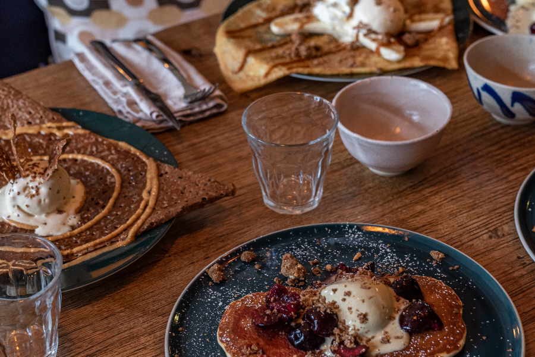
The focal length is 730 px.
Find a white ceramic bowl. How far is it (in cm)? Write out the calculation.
Position in the image: (391, 121)
Edge pixels: (339, 122), (448, 121)
Apparent span = sqrt((448 - 339)^2 + (122 - 121)^2) = 109 px
True span: about 11.0 cm
Depth = focal length * true span / apparent span = 730 * 11.0 / 109 = 73.7 cm
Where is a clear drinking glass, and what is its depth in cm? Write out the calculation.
Position in the image: (291, 148)
Edge pixels: (290, 92), (292, 213)
Apparent span = sqrt((292 - 290)^2 + (213 - 92)^2) = 121 px
True span: about 11.4 cm
Depth = focal length * true span / apparent span = 730 * 11.4 / 121 = 68.8 cm
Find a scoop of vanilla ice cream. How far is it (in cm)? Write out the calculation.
Position in the image: (39, 190)
Edge pixels: (5, 197), (70, 183)
Apparent span = sqrt((70 - 5)^2 + (197 - 183)^2) = 66 px
True span: about 5.9 cm
Depth = focal length * true span / apparent span = 730 * 5.9 / 66 = 65.3 cm
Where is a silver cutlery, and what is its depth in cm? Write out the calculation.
Position in the image: (135, 82)
Edge pixels: (93, 40), (179, 125)
Apparent span = sqrt((179 - 93)^2 + (125 - 40)^2) = 121 px
True span: about 13.6 cm
Depth = focal length * true span / apparent span = 730 * 13.6 / 121 = 82.0 cm
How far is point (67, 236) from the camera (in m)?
0.65
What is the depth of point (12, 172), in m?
0.66
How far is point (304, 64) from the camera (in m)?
0.84
